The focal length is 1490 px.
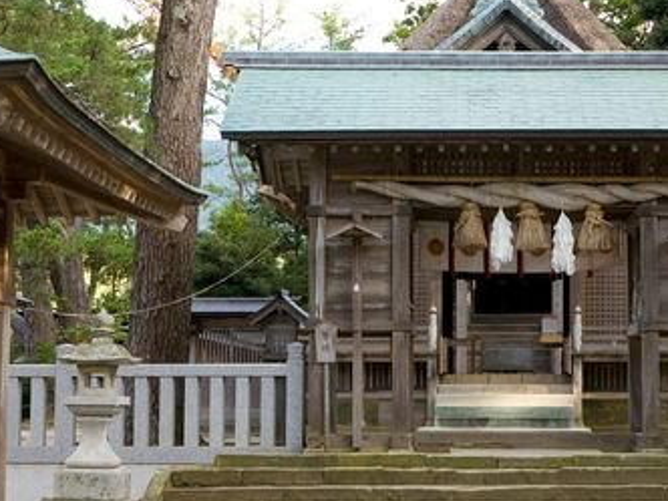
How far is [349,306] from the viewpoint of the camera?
15951 mm

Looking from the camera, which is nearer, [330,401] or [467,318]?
[330,401]

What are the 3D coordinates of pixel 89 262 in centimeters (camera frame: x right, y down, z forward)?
(-514, 24, 3237)

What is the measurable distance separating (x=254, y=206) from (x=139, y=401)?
19.6 m

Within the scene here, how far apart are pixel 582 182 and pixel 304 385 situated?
3.68m

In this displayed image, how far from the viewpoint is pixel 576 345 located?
1940 cm

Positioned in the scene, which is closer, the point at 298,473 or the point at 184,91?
the point at 298,473

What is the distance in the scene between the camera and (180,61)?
19.8 m

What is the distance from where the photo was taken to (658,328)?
1543 centimetres

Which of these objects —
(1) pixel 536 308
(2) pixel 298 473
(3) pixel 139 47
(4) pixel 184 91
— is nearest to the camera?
(2) pixel 298 473

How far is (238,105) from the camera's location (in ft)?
52.5

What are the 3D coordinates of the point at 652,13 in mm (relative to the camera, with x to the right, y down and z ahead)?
(6940, -5185, 31901)

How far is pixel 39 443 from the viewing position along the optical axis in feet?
50.7

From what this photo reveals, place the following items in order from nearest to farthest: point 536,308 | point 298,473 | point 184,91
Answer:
point 298,473 → point 184,91 → point 536,308

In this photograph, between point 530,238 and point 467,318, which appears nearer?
point 530,238

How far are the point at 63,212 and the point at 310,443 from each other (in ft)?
18.0

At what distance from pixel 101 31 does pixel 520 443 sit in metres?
7.68

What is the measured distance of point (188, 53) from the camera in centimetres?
1979

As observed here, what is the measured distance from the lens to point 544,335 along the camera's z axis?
21.4 m

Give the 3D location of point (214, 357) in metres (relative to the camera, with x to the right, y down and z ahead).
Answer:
(-2.29, 2.06, 29.39)

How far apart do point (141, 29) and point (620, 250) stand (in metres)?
12.5

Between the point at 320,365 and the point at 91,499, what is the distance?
10.6 ft

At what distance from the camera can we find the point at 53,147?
8.50m
